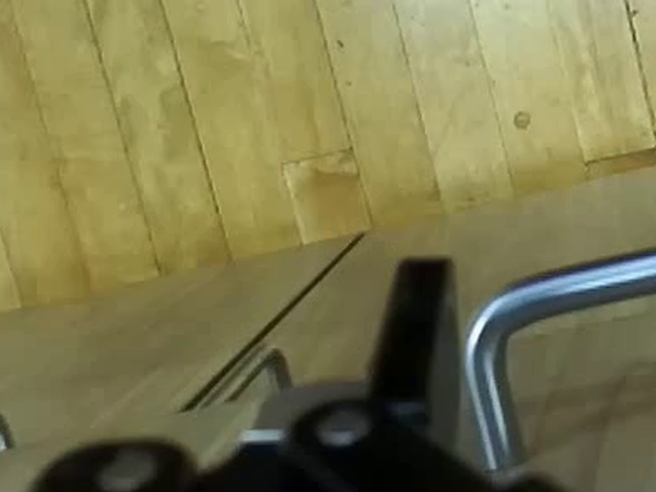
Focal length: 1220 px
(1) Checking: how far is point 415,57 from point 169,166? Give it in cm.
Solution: About 21.3 cm
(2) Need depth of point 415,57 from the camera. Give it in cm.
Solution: About 93.3 cm
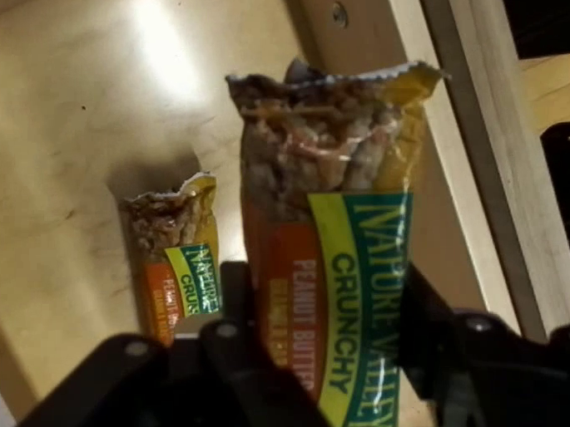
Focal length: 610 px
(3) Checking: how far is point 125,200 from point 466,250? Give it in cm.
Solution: About 16.2 cm
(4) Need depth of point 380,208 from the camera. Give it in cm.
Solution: About 13.9 cm
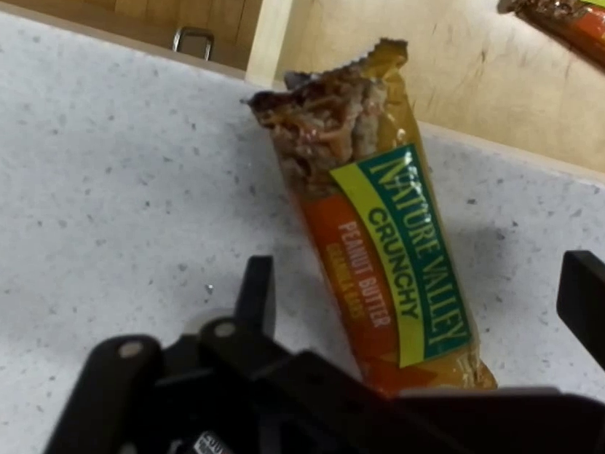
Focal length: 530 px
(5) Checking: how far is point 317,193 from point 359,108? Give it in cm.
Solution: About 2.7 cm
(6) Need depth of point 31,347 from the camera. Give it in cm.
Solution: About 20.6 cm
